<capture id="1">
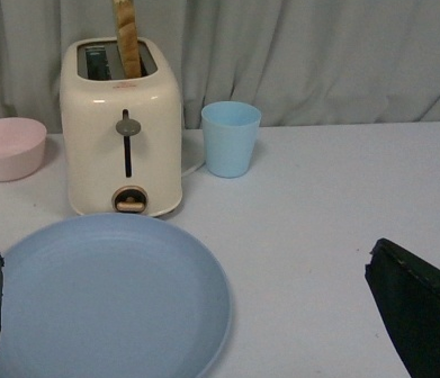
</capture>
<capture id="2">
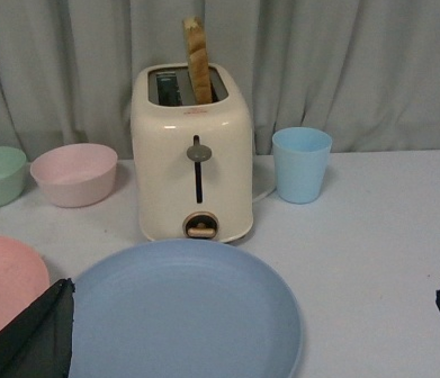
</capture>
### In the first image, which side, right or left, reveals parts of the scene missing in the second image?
Right.

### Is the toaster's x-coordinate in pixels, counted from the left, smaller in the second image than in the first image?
No.

